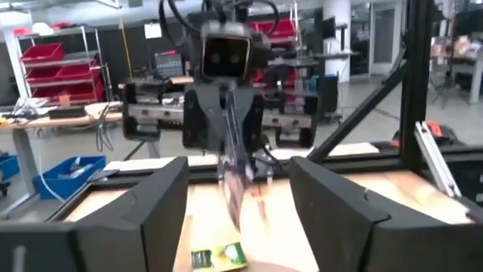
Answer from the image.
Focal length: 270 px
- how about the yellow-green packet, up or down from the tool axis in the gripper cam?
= down
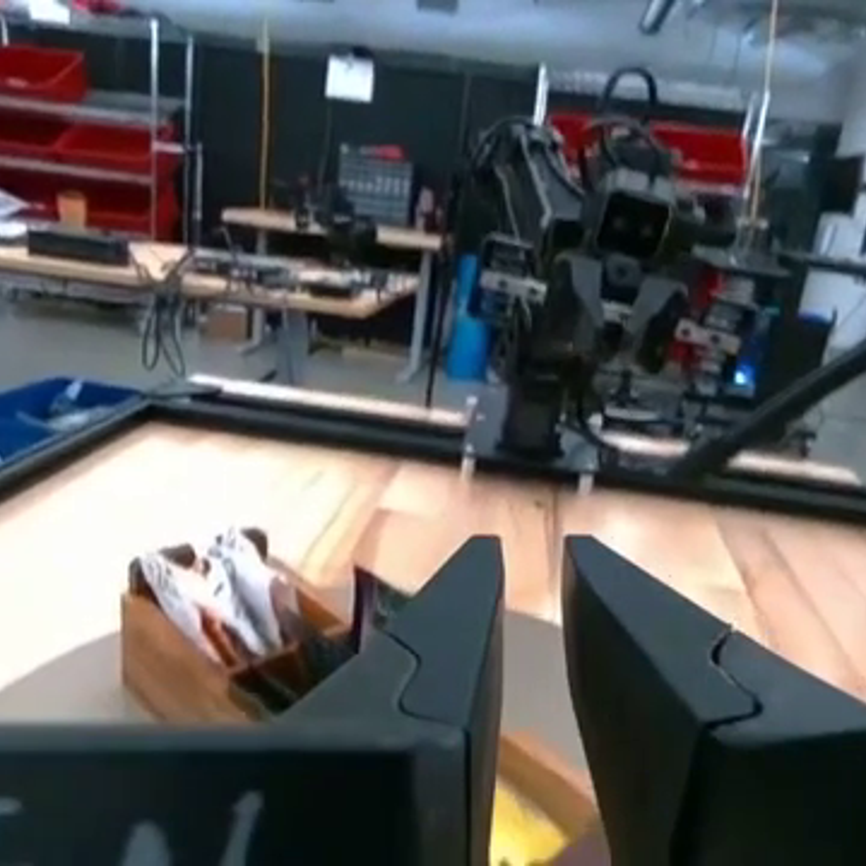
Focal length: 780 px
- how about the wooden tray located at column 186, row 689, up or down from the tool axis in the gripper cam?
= down
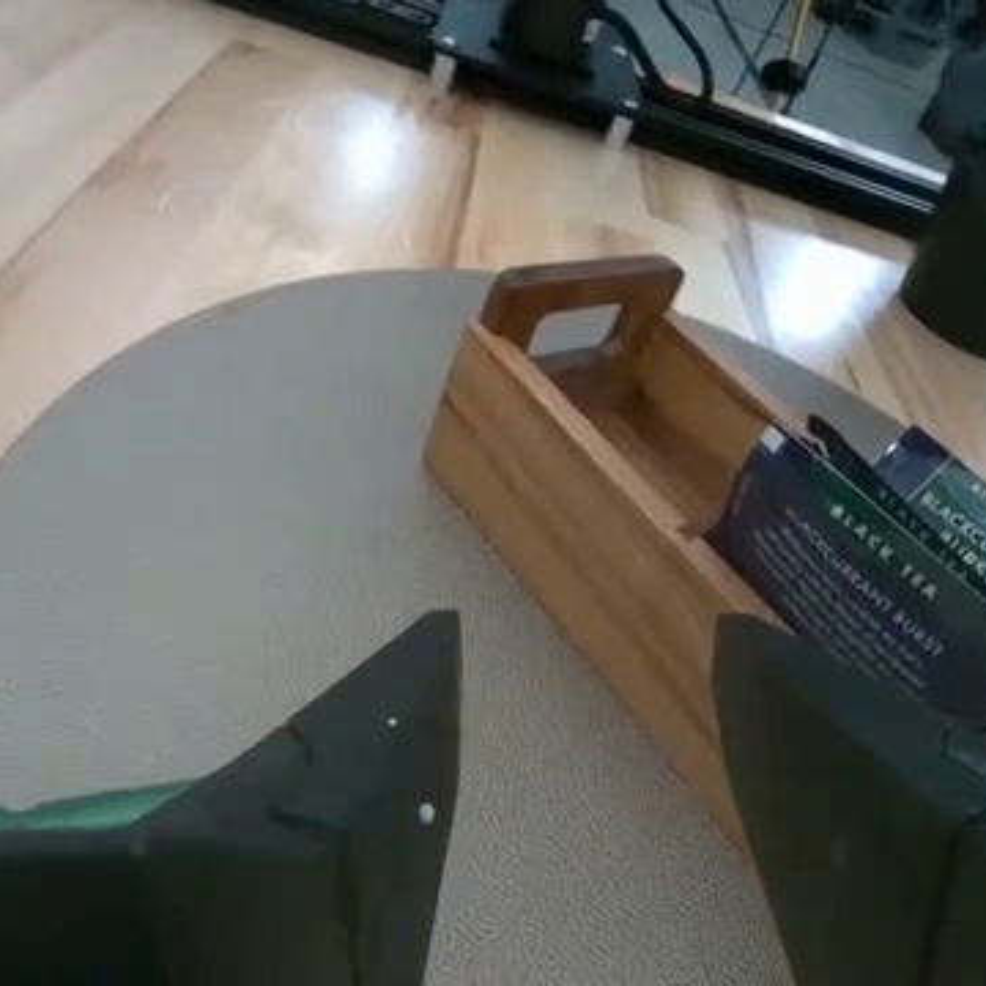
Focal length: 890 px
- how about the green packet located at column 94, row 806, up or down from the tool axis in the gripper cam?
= down
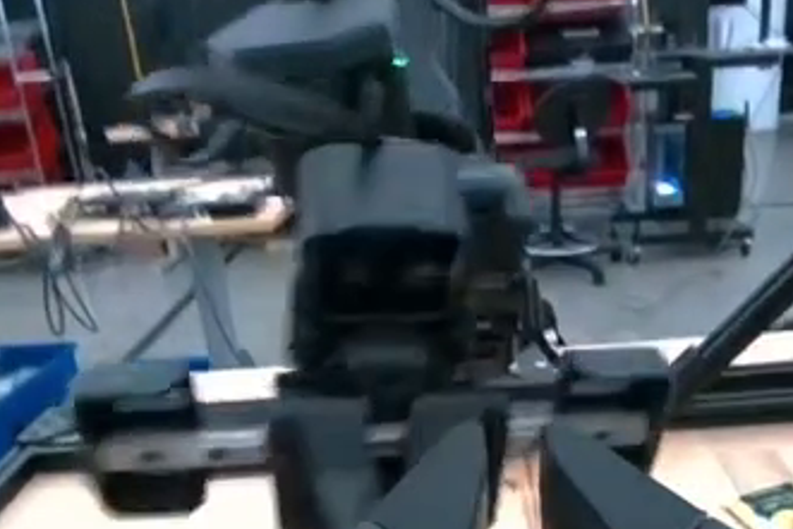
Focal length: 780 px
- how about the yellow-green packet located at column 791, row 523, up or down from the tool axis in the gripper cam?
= down
